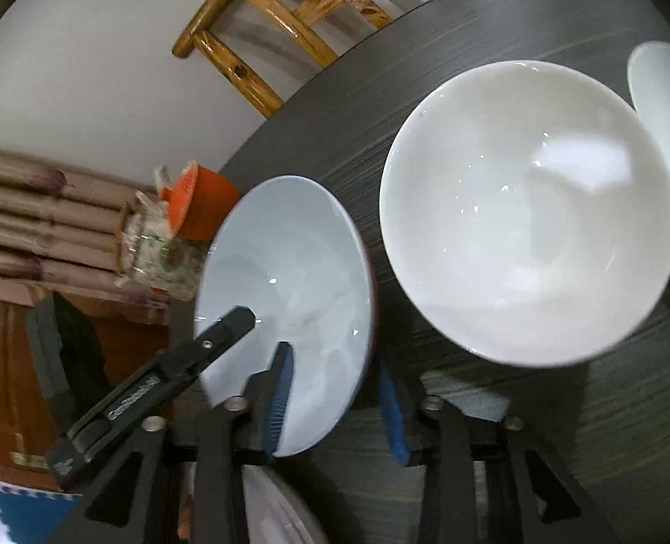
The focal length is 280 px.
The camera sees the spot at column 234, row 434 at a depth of 65 millimeters.
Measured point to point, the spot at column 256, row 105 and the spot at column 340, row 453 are 425 millimeters apart.
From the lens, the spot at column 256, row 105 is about 348 millimeters away.
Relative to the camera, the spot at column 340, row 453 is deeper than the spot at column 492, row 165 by 39 millimeters.
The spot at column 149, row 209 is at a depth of 277 millimeters.
